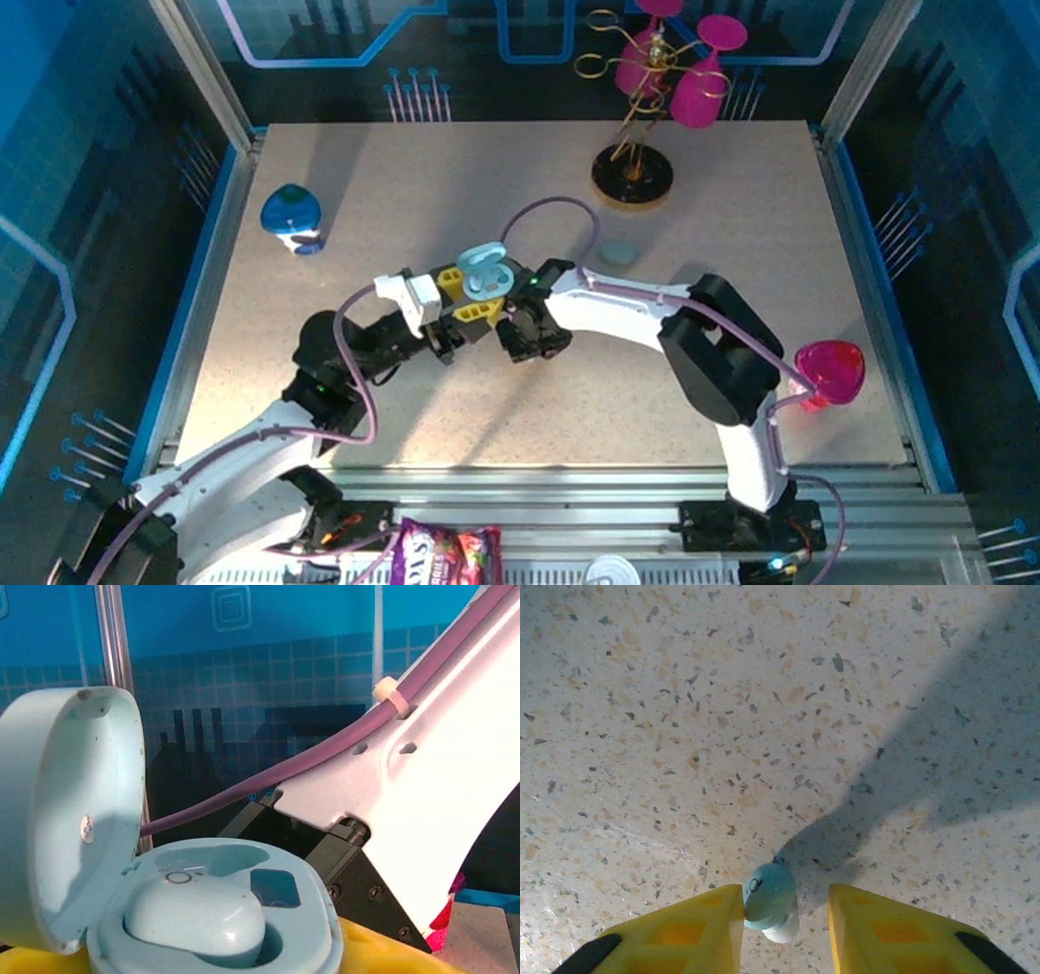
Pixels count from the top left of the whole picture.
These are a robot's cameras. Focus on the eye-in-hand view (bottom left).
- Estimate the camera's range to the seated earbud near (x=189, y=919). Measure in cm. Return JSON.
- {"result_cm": 5.9}
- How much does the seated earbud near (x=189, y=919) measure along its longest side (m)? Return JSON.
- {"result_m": 0.020}
